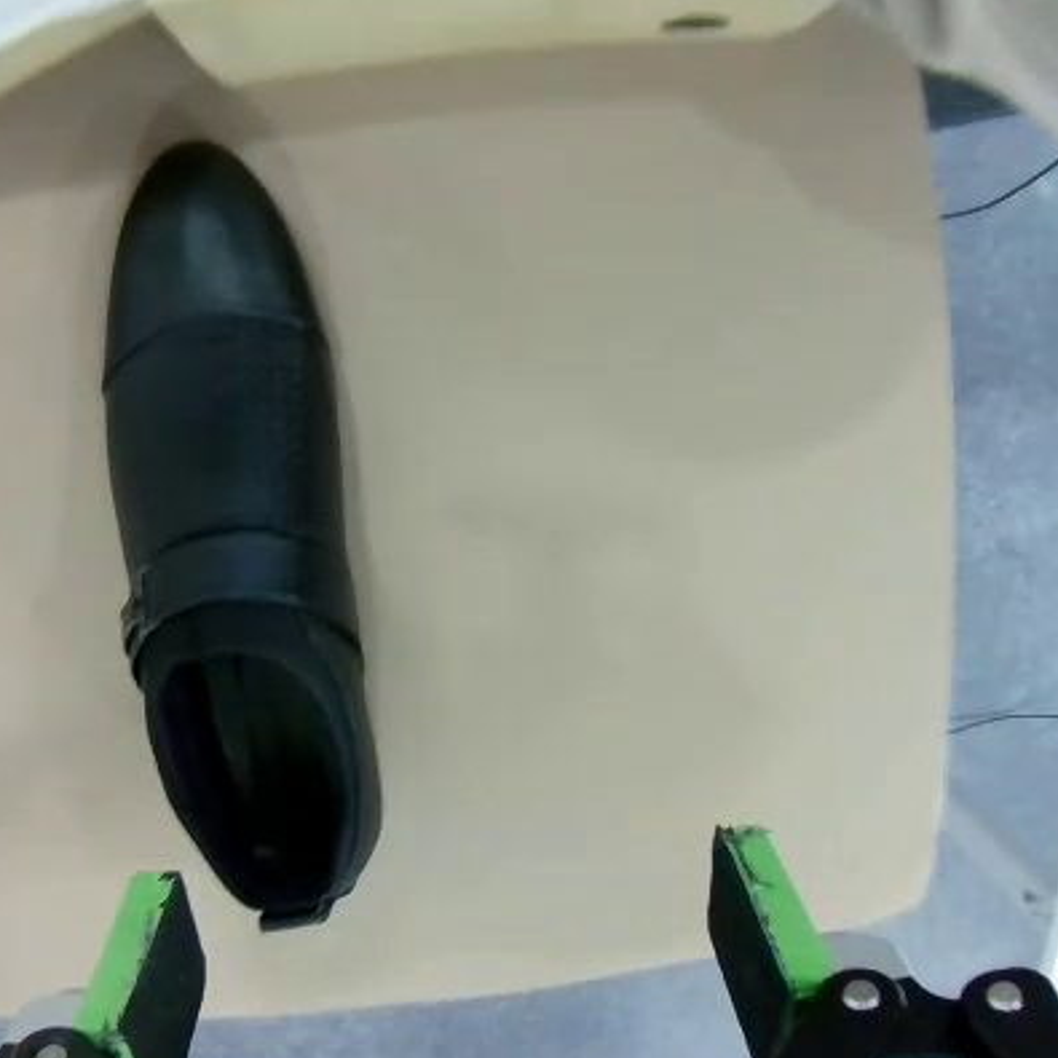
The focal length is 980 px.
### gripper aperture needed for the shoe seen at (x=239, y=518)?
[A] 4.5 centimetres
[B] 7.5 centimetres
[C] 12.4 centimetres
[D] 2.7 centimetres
B

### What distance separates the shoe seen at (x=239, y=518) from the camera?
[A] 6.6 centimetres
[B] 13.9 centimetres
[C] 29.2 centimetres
C

